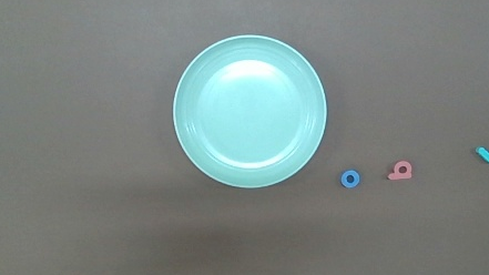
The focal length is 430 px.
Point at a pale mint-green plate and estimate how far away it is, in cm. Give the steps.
Position in the image: (251, 98)
Edge pixels: (174, 111), (326, 111)
Apparent size = 326 - 174 = 152 px
Physical size: about 19.6 cm
Distance from the camera = focal length * physical size / apparent size = 430 * 19.6 / 152 = 55.4 cm
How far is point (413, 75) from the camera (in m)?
0.58
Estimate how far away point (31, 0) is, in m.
0.56
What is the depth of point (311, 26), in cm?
56.8
